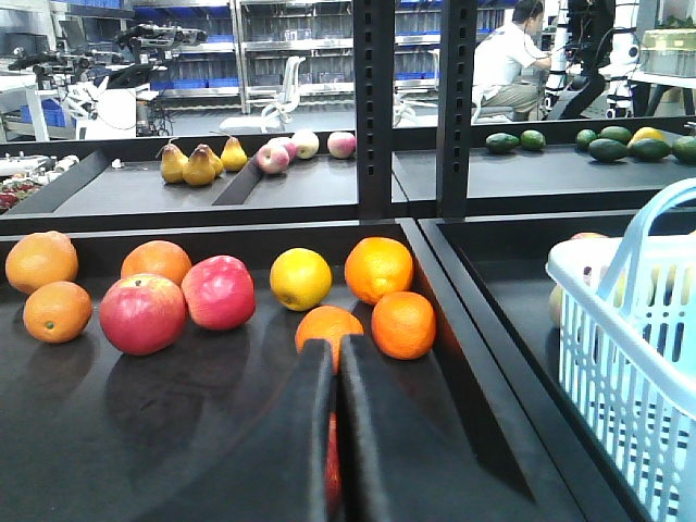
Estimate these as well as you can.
- oranges (x, y): (378, 270)
- the point at (178, 179) distance from the point at (654, 443): 119.7 centimetres
- Euclidean the point at (363, 506)–the point at (624, 371): 39.8 centimetres
